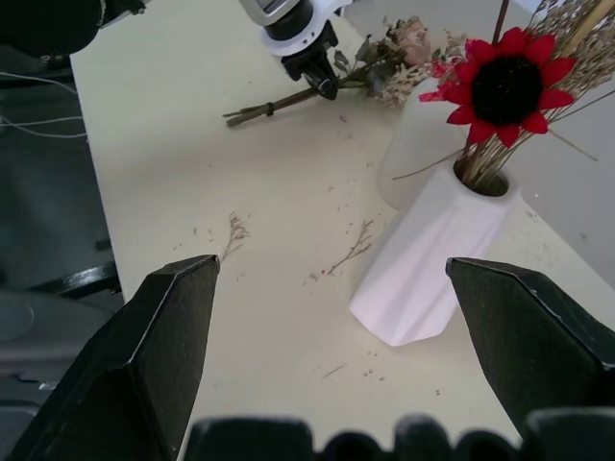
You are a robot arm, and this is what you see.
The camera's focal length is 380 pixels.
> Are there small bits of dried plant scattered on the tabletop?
Yes
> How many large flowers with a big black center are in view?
One
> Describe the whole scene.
A pale tabletop is seen from a gripper with two dark fingers at the sides of the view. A white vase holds dried stems and a red flower with a dark center, and bits of dried plant are scattered on the table. Near the top, another robot gripper is at a small bundle of dried flowers.
> What's the length of the vector from the spot at [506, 88] to the point at [400, 397]?
210 mm
